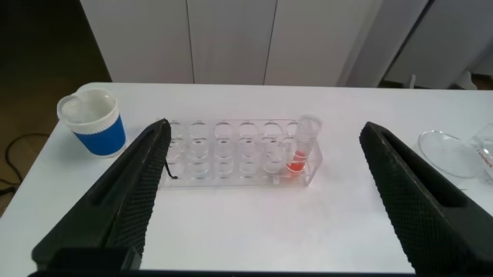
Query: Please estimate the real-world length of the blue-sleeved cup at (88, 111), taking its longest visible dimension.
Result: 100mm
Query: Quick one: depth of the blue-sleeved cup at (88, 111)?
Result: 359mm
